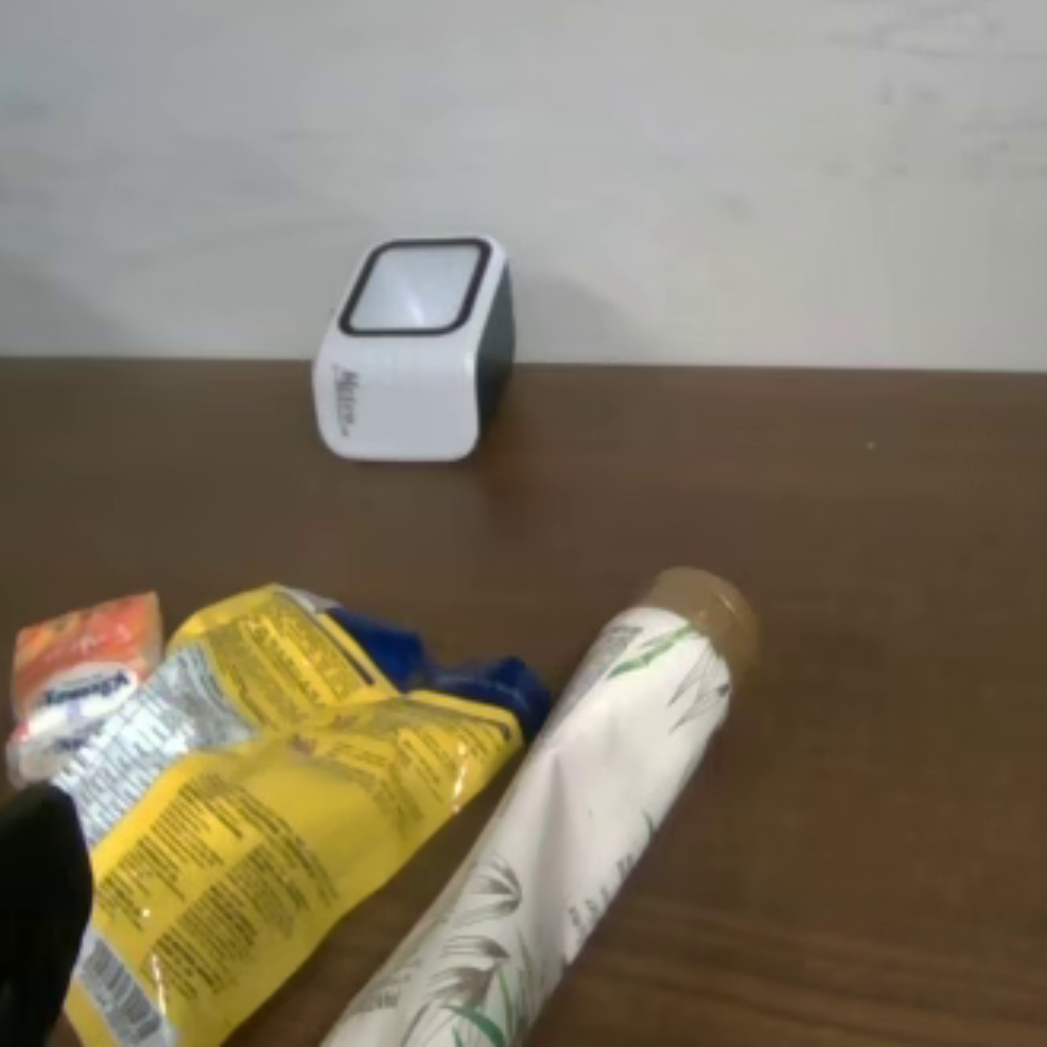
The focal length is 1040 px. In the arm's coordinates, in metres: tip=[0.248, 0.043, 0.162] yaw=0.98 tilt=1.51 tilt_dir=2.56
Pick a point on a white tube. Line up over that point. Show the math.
White tube: at (463, 984)
Spot straight below the gripper: below the picture
Gap right in the picture ≈ -0.038 m
Gap up in the picture ≈ 0.075 m
Picture right, in the arm's axes = (cos(yaw), sin(yaw)) = (cos(0.98), sin(0.98)) = (0.557, 0.830)
Picture up, in the arm's axes = (-sin(yaw), cos(yaw)) = (-0.830, 0.557)
Move = gap right × picture right + gap up × picture up = -0.038 × (0.557, 0.830) + 0.075 × (-0.830, 0.557) = (-0.083, 0.010) m
Goal = tip + move = (0.248, 0.043) + (-0.083, 0.010) = (0.165, 0.053) m
Distance to move = √((-0.083)² + 0.010²) = 0.084 m
Lined up before moving (within 0.02 m)? 0.084 ≥ 0.02, so no
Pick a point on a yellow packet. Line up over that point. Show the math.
Yellow packet: at (272, 774)
Spot straight below the gripper: below the picture
Gap right in the picture ≈ -0.110 m
Gap up in the picture ≈ 0.164 m
Picture right, in the arm's axes = (cos(yaw), sin(yaw)) = (cos(0.98), sin(0.98)) = (0.557, 0.830)
Picture up, in the arm's axes = (-sin(yaw), cos(yaw)) = (-0.830, 0.557)
Move = gap right × picture right + gap up × picture up = -0.110 × (0.557, 0.830) + 0.164 × (-0.830, 0.557) = (-0.197, 0.000) m
Goal = tip + move = (0.248, 0.043) + (-0.197, 0.000) = (0.051, 0.043) m
Distance to move = √((-0.197)² + 0.000²) = 0.197 m
Lined up before moving (within 0.02 m)? 0.197 ≥ 0.02, so no
